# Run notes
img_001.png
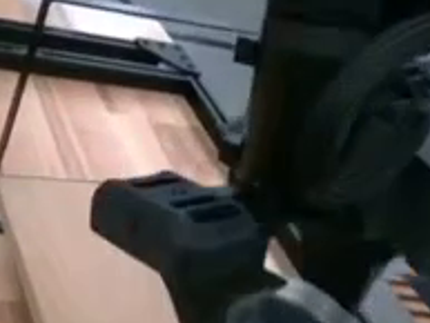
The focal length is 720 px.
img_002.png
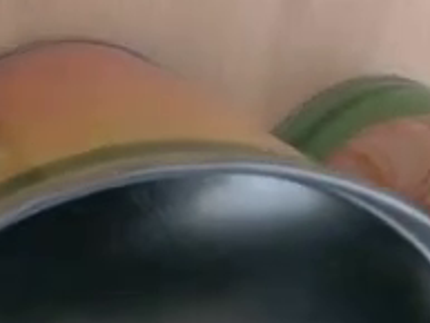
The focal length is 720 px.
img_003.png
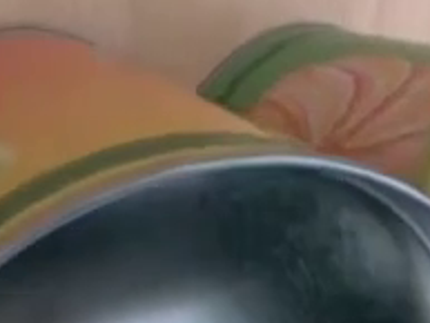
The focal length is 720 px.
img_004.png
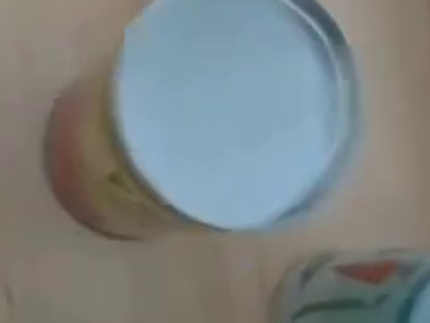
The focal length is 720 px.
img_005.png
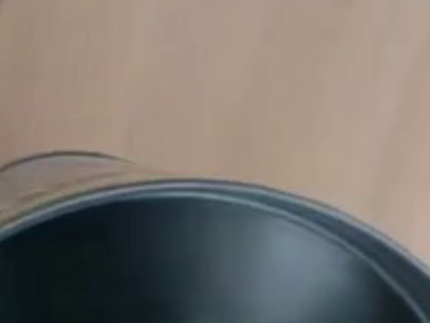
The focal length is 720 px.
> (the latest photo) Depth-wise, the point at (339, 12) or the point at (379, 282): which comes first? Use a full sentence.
Depth-wise, of the point at (339, 12) and the point at (379, 282), the nearer is the point at (379, 282).
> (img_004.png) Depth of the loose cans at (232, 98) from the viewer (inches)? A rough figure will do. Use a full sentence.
The depth of the loose cans at (232, 98) is 7 inches.
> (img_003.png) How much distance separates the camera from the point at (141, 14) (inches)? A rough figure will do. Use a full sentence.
The estimated depth of the point at (141, 14) from the camera is 6 inches.
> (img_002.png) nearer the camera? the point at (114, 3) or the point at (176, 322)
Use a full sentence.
Depth-wise, of the point at (114, 3) and the point at (176, 322), the nearer is the point at (176, 322).
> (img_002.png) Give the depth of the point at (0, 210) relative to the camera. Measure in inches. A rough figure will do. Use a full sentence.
The image puts the point at (0, 210) at a depth of 2 inches.
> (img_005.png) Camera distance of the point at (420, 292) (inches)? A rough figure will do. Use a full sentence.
Judging by eye, the point at (420, 292) is 3 inches from the camera.
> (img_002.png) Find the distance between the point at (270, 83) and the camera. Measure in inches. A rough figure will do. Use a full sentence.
In camera coordinates, the point at (270, 83) has a depth of 7 inches.
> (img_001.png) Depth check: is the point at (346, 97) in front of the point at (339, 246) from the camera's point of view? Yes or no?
yes
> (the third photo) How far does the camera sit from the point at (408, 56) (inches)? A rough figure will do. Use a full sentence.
The image puts the point at (408, 56) at a depth of 6 inches.
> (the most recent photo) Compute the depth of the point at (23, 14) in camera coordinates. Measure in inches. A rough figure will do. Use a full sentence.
The point at (23, 14) appears at a camera distance of 8 inches.
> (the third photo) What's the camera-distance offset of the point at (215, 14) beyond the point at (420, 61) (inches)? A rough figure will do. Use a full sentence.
The depth gap between the point at (420, 61) and the farther point at (215, 14) is 1 inch.
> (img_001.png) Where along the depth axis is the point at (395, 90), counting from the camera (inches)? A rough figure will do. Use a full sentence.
Relative to the camera, the point at (395, 90) sits at a depth of 11 inches.
